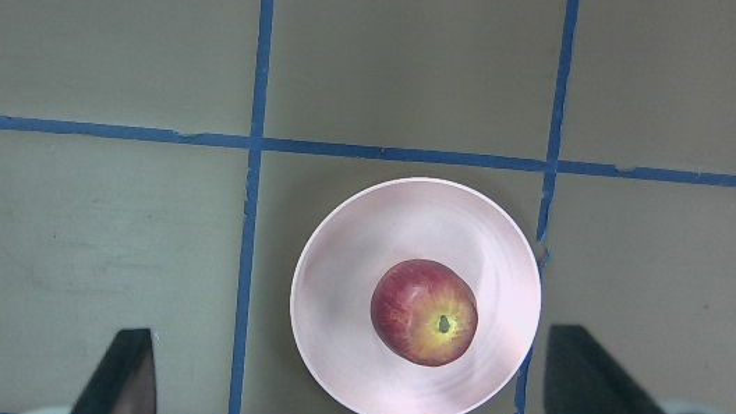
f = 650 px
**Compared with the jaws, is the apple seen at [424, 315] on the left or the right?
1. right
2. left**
1. right

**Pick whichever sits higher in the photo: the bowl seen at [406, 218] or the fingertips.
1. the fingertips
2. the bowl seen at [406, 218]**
2. the bowl seen at [406, 218]

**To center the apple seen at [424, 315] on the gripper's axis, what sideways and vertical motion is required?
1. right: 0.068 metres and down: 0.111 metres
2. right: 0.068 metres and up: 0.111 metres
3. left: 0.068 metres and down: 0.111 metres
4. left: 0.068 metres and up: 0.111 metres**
1. right: 0.068 metres and down: 0.111 metres

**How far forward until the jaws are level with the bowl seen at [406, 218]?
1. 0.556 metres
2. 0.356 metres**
2. 0.356 metres

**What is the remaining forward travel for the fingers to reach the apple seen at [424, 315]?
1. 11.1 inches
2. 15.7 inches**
1. 11.1 inches

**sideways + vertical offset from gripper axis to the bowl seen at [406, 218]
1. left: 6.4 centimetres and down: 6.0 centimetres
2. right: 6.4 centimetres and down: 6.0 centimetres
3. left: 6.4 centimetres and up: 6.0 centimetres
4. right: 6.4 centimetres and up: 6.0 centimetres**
2. right: 6.4 centimetres and down: 6.0 centimetres

